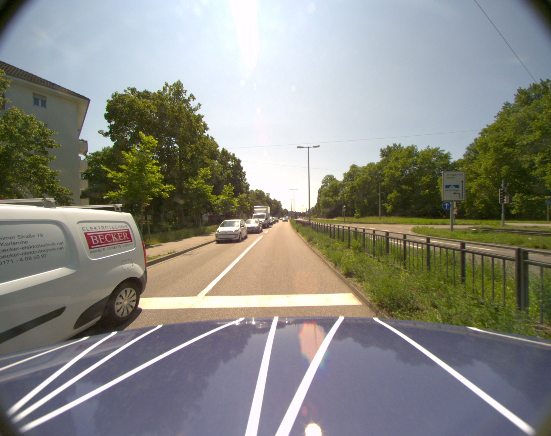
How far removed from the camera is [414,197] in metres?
57.2

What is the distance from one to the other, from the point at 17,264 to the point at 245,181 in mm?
50615

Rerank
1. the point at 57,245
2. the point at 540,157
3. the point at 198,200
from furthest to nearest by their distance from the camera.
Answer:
the point at 540,157, the point at 198,200, the point at 57,245

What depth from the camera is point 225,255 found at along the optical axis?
878 cm

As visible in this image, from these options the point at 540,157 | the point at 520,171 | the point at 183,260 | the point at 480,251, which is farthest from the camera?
the point at 520,171

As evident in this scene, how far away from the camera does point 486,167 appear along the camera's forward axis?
117 feet

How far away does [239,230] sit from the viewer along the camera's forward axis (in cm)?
1280

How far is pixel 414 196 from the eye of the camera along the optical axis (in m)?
57.2

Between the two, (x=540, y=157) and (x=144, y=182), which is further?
(x=540, y=157)

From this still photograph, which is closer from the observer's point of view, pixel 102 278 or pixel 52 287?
pixel 52 287

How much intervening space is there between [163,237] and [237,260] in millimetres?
7376

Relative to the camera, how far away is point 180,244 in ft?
38.9

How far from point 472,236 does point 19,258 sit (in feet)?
58.4

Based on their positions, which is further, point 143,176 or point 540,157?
point 540,157

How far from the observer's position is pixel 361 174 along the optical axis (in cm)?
7591

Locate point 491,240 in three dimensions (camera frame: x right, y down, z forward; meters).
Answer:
(11.68, 1.11, 10.50)

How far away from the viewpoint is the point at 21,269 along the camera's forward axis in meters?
1.87

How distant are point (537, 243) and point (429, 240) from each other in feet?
14.8

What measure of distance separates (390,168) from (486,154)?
3072cm

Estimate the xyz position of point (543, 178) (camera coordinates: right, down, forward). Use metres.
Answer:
(38.63, -6.07, 27.99)

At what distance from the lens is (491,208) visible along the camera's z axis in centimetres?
3647

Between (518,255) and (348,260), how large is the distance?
8027 millimetres

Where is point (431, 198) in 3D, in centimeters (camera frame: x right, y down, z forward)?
(4303, -601, 5370)
